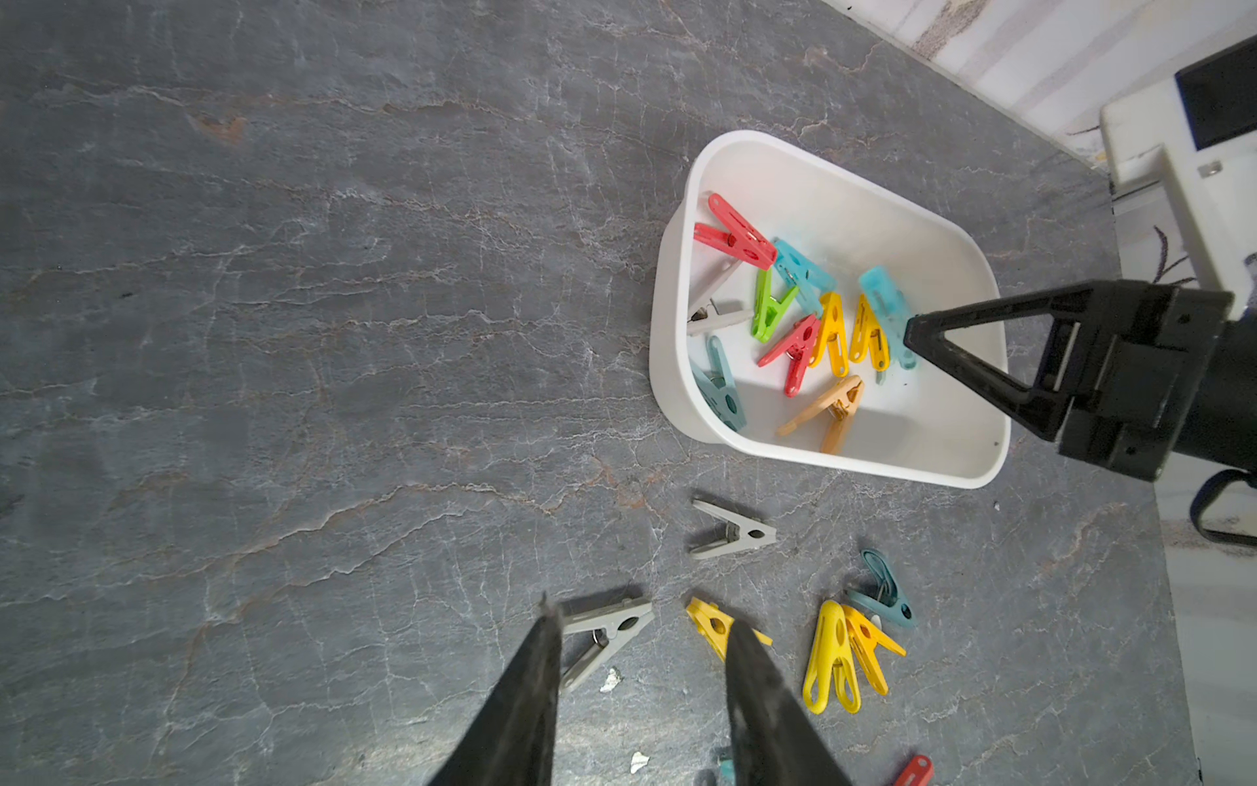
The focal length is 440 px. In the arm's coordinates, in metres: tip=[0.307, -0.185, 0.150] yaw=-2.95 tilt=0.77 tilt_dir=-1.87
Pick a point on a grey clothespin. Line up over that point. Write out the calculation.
Grey clothespin: at (612, 627)
Where the gripper would land: (523, 548)
Offset right in the image ≈ 0.044 m
Offset up in the image ≈ -0.037 m
Image right, in the arm's axes = (cos(yaw), sin(yaw)) = (cos(-2.95), sin(-2.95)) = (-0.982, -0.190)
Image up, in the arm's axes = (-sin(yaw), cos(yaw)) = (0.190, -0.982)
Move = offset right × image right + offset up × image up = 0.044 × (-0.982, -0.190) + (-0.037) × (0.190, -0.982) = (-0.050, 0.028) m
Goal = tip + move = (0.307, -0.185) + (-0.050, 0.028) = (0.257, -0.157) m
Length of the move = √((-0.050)² + 0.028²) = 0.057 m
Lined up before moving (within 0.02 m)? 0.057 ≥ 0.02, so no
